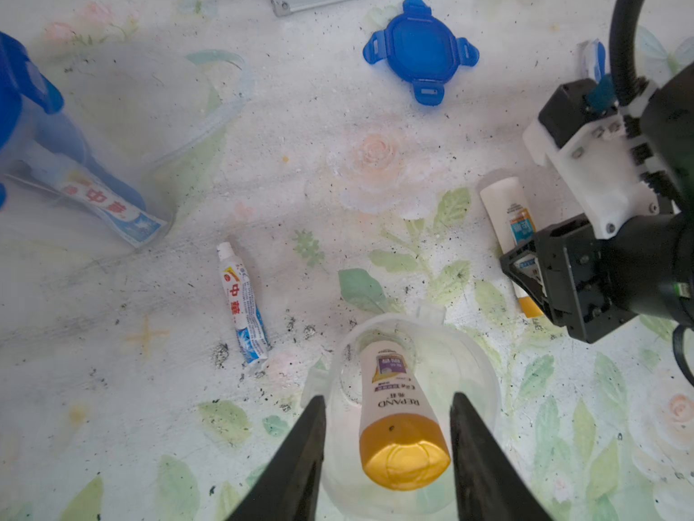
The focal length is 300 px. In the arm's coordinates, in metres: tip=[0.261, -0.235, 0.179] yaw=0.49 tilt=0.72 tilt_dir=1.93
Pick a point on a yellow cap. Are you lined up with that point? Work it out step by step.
Yellow cap: pixel (401, 425)
Where the gripper would land, going straight down: (374, 369)
Error right in the image ~ 0.010 m
Error up in the image ~ -0.018 m
Image right, in the arm's axes = (cos(yaw), sin(yaw)) = (cos(0.49), sin(0.49)) = (0.882, 0.471)
Image up, in the arm's axes = (-sin(yaw), cos(yaw)) = (-0.471, 0.882)
Move = error right * image right + error up * image up = 0.010 * (0.882, 0.471) + (-0.018) * (-0.471, 0.882) = (0.017, -0.011) m
Goal = tip + move = (0.261, -0.235) + (0.017, -0.011) = (0.278, -0.246) m
Length of the move = sqrt(0.017**2 + (-0.011)**2) = 0.02025 m
Lined up (within 0.02 m)? 0.02025 >= 0.02, so no
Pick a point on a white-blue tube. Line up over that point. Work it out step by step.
White-blue tube: pixel (242, 302)
Where the gripper would land, going straight down: (374, 369)
Error right in the image ~ -0.102 m
Error up in the image ~ 0.041 m
Image right, in the arm's axes = (cos(yaw), sin(yaw)) = (cos(0.49), sin(0.49)) = (0.882, 0.471)
Image up, in the arm's axes = (-sin(yaw), cos(yaw)) = (-0.471, 0.882)
Move = error right * image right + error up * image up = -0.102 * (0.882, 0.471) + 0.041 * (-0.471, 0.882) = (-0.109, -0.012) m
Goal = tip + move = (0.261, -0.235) + (-0.109, -0.012) = (0.152, -0.247) m
Length of the move = sqrt((-0.109)**2 + (-0.012)**2) = 0.110 m
Lined up to begin with (within 0.02 m)? 0.110 >= 0.02, so no
